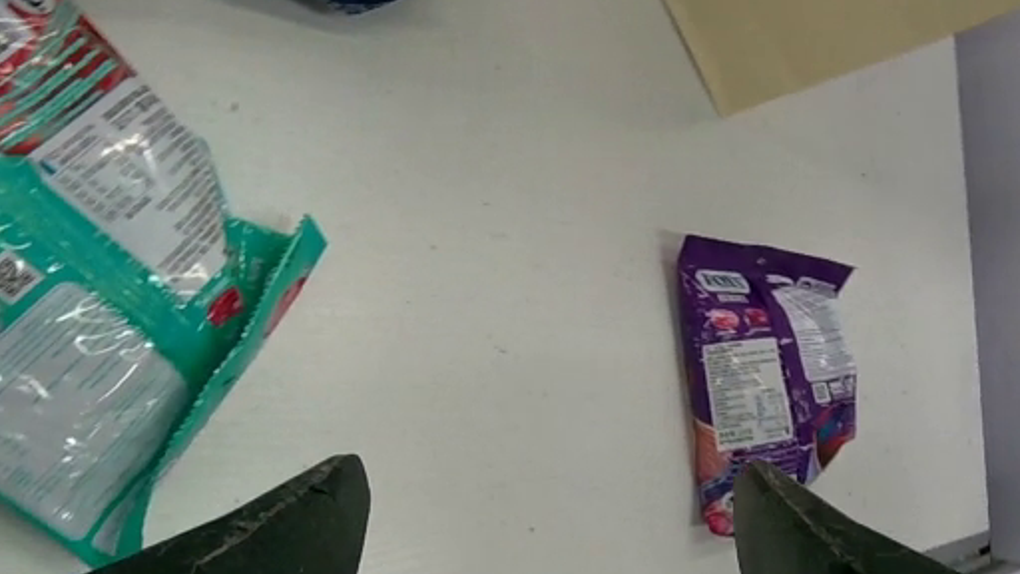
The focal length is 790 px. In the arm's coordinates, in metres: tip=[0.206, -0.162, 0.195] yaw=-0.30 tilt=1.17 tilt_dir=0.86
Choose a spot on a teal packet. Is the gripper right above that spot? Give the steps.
Teal packet: at (114, 299)
Spot straight below the gripper: (216, 477)
Error right in the image ≈ -0.043 m
Error up in the image ≈ 0.055 m
Image right, in the arm's axes = (cos(yaw), sin(yaw)) = (cos(-0.30), sin(-0.30)) = (0.955, -0.296)
Image up, in the arm's axes = (-sin(yaw), cos(yaw)) = (0.296, 0.955)
Move = error right × image right + error up × image up = -0.043 × (0.955, -0.296) + 0.055 × (0.296, 0.955) = (-0.025, 0.065) m
Target = tip + move = (0.206, -0.162) + (-0.025, 0.065) = (0.181, -0.097) m
Length of the move = √((-0.025)² + 0.065²) = 0.070 m
Lined up (within 0.02 m)? 0.070 ≥ 0.02, so no
